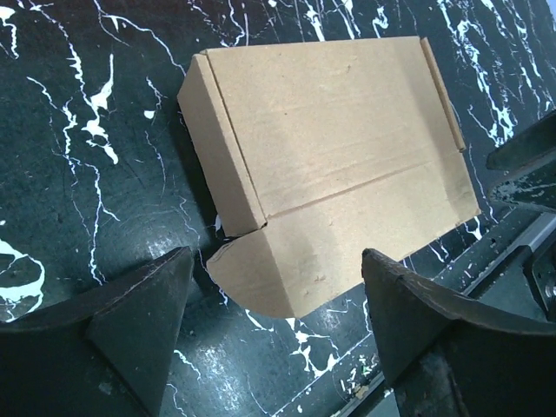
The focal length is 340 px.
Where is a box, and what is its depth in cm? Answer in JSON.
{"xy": [328, 142], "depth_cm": 19.3}
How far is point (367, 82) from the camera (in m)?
0.215
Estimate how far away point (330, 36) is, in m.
0.279
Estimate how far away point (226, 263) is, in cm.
17.3
